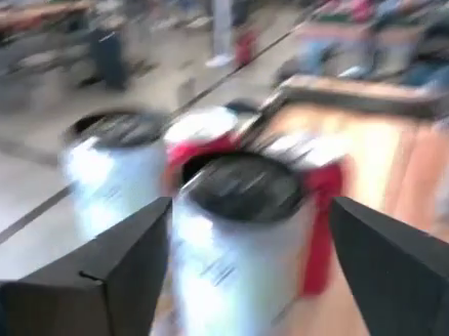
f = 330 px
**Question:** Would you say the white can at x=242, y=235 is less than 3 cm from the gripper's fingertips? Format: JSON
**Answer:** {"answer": true}

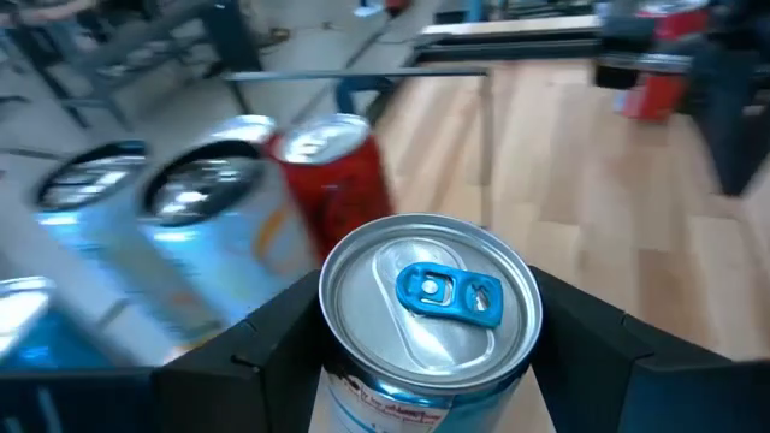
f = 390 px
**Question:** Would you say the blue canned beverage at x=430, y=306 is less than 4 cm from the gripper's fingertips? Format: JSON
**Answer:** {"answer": true}

